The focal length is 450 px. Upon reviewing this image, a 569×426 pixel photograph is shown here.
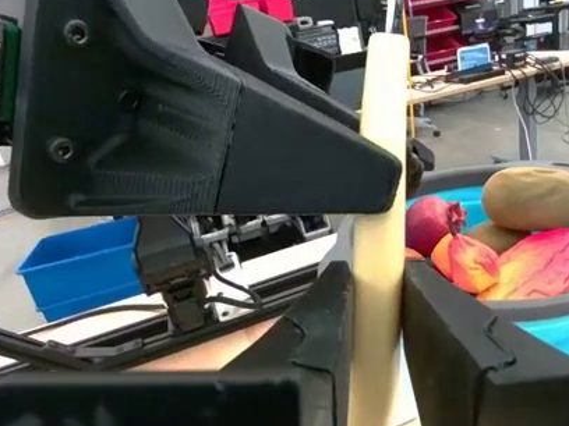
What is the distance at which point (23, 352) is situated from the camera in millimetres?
544

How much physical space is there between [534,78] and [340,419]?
9.599 feet

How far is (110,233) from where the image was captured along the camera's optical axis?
2.342 metres

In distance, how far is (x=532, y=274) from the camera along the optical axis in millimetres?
255

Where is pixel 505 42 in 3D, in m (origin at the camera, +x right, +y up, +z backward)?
(1.502, 1.161, -2.881)

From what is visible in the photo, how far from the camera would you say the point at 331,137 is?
88 millimetres

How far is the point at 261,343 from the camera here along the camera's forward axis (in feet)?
0.217

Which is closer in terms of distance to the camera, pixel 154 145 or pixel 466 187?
pixel 154 145

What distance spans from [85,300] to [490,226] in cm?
210.9

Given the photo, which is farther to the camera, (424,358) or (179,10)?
(179,10)

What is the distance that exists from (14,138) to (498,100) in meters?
5.238

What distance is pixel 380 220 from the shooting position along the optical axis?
0.305 ft

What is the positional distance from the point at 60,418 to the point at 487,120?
14.922 feet

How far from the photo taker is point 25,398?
0.037 meters

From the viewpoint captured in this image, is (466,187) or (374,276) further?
(466,187)

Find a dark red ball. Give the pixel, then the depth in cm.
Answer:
(435, 217), 32.3 cm

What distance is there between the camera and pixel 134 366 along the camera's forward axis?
0.581 m

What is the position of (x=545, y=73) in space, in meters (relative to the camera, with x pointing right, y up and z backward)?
(1.484, 0.795, -2.387)
